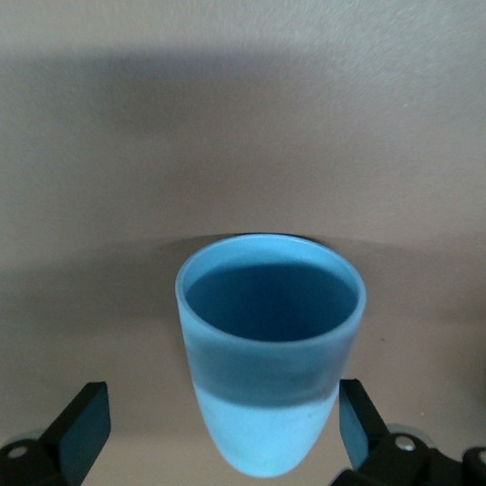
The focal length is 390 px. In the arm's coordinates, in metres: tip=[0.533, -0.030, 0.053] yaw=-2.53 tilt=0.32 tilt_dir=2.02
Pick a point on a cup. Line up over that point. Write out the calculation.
Cup: pixel (271, 304)
Where the gripper would land: (224, 387)
Error right in the image ≈ 0.020 m
Error up in the image ≈ 0.011 m
Image right, in the arm's axes = (cos(yaw), sin(yaw)) = (cos(-2.53), sin(-2.53)) = (-0.819, -0.574)
Image up, in the arm's axes = (-sin(yaw), cos(yaw)) = (0.574, -0.819)
Move = error right * image right + error up * image up = 0.020 * (-0.819, -0.574) + 0.011 * (0.574, -0.819) = (-0.010, -0.020) m
New position = tip + move = (0.533, -0.030) + (-0.010, -0.020) = (0.523, -0.050) m
Distance to move = sqrt((-0.010)^2 + (-0.020)^2) = 0.022 m
Lined up to begin with (within 0.02 m)? 0.022 >= 0.02, so no
